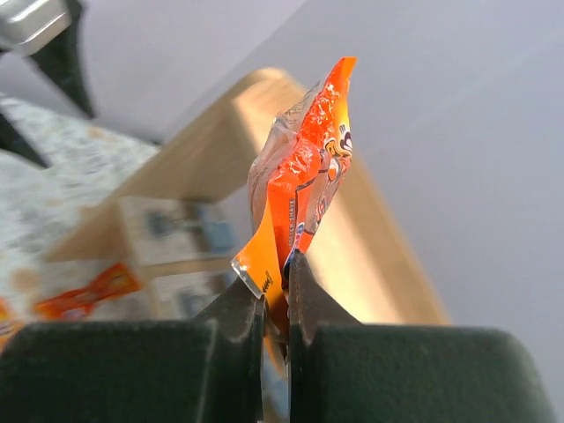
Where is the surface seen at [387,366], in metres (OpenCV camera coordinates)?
(0.010, 0.014, 0.032)

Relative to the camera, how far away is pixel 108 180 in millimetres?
751

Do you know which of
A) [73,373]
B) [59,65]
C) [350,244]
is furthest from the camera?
[350,244]

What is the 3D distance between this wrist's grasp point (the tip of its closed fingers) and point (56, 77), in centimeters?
30.1

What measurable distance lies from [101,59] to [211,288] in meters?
0.54

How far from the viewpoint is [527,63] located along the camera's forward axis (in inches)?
21.89

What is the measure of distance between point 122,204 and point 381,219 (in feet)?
1.15

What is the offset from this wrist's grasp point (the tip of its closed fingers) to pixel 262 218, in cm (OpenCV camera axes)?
(-0.5, -1.8, -3.5)

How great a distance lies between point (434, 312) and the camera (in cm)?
44.3

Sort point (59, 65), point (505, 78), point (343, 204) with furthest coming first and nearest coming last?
1. point (505, 78)
2. point (343, 204)
3. point (59, 65)

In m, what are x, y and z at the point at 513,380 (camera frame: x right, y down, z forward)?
(0.021, 0.015, 0.031)

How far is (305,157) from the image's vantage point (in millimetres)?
127

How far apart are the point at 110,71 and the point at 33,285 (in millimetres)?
463

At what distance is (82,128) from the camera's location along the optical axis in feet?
2.51

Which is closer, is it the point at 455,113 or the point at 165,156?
the point at 165,156

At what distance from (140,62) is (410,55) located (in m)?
0.56

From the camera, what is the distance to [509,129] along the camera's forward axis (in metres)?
0.56

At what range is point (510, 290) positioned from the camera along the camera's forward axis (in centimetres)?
54.2

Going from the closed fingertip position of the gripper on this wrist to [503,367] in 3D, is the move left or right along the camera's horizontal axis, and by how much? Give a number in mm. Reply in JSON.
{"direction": "right", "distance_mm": 22}

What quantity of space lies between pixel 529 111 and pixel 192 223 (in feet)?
1.86

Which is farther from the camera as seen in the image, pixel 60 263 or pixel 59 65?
pixel 60 263

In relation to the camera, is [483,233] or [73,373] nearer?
[73,373]

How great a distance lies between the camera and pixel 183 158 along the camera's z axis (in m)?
0.45

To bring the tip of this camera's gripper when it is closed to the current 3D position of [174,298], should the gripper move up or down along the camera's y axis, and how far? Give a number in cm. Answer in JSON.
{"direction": "down", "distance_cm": 8.8}

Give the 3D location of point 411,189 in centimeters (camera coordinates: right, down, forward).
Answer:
(23.9, -4.8, 63.7)

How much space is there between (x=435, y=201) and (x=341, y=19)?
1.410 ft

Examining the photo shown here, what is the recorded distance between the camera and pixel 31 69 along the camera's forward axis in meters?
0.66
